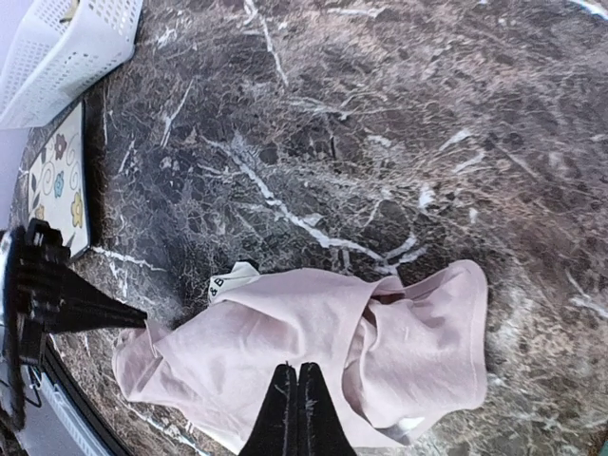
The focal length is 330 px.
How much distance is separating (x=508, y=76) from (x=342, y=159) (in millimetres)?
127

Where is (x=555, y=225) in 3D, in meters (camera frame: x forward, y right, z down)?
(0.148, 0.152, -0.001)

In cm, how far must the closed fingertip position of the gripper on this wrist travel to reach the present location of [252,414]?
12.7

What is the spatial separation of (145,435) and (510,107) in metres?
0.44

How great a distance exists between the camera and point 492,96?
0.550ft

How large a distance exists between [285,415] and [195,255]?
0.664 feet

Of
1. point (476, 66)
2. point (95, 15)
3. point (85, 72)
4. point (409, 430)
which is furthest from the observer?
point (85, 72)

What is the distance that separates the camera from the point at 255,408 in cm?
19.1

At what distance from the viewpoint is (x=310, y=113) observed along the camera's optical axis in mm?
221

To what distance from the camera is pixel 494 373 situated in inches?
6.17

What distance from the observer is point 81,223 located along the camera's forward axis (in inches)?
12.91

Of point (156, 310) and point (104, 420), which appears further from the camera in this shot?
point (104, 420)

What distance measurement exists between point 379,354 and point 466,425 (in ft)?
0.28

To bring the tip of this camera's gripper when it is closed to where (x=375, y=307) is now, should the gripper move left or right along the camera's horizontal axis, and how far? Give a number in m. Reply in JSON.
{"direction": "right", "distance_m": 0.044}

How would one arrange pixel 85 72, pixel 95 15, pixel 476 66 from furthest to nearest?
pixel 85 72 → pixel 95 15 → pixel 476 66

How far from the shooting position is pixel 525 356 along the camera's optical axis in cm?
14.9

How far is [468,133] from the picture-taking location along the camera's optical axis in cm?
17.4

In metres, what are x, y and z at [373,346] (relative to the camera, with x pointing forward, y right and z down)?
(0.165, 0.043, 0.064)

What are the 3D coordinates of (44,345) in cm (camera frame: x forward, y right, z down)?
(15.9, -16.4, 7.7)

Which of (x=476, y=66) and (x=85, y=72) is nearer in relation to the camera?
(x=476, y=66)

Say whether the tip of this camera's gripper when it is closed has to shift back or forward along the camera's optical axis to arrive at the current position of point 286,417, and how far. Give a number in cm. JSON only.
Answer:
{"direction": "back", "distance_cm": 2.2}

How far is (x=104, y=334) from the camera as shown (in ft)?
1.03

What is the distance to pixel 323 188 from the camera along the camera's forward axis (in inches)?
8.40

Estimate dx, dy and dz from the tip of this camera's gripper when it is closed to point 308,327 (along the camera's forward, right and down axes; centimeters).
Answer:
(8.6, 0.7, 0.5)

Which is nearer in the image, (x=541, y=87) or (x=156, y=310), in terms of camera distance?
(x=541, y=87)

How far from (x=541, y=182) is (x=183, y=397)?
286 mm

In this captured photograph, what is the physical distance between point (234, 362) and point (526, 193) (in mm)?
211
